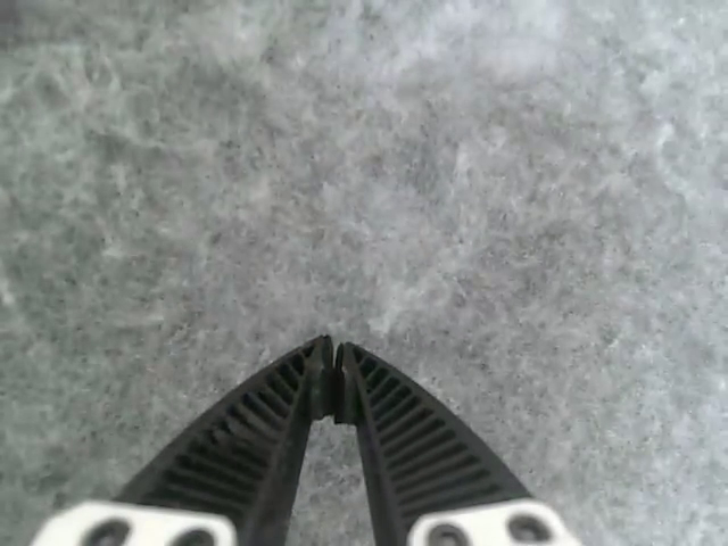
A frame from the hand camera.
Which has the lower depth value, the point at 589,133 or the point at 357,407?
The point at 357,407.
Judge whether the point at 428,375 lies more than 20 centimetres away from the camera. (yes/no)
No.
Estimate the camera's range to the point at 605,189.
15.1 centimetres.
